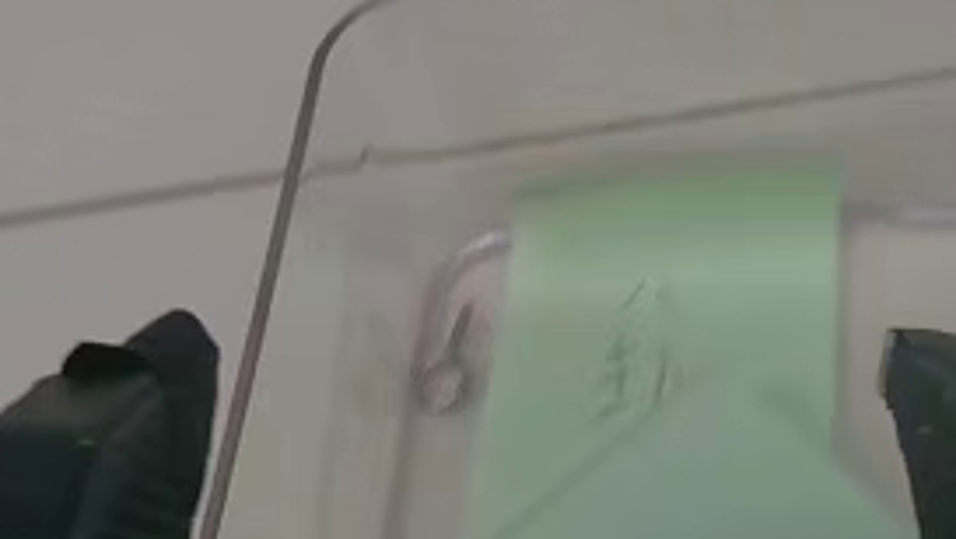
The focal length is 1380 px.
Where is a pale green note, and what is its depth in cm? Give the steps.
Location: (667, 281)
Edge pixels: (495, 350), (835, 350)
Size in pixels = 835 - 495 = 340 px
True size ≈ 5.0 cm
Depth = focal length · true size / size in pixels = 1380 · 5.0 / 340 = 20.3 cm
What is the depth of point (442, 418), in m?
0.21
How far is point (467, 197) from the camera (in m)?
0.23
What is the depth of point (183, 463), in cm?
9.0
